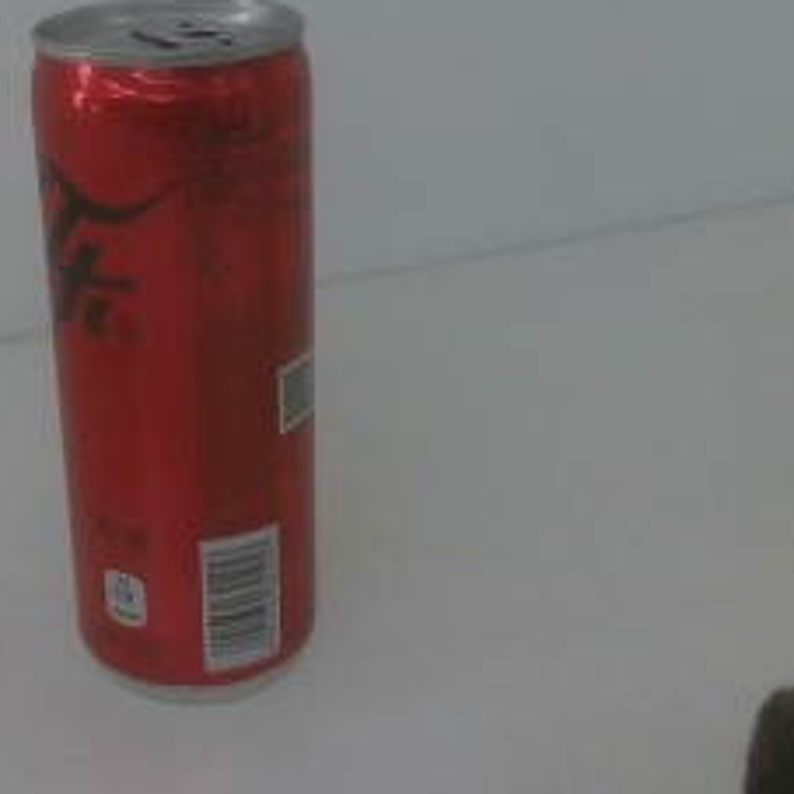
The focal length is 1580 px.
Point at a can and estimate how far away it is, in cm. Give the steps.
Position in the image: (176, 348)
Edge pixels: (53, 349), (312, 346)
Span in the image = sqrt((312 - 53)**2 + (349 - 346)**2) = 259 px
Real span ~ 5.3 cm
Depth = focal length * real span / span in the image = 1580 * 5.3 / 259 = 32.3 cm
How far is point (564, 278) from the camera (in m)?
0.56
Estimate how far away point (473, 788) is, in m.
0.33
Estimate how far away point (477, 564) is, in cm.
40.3
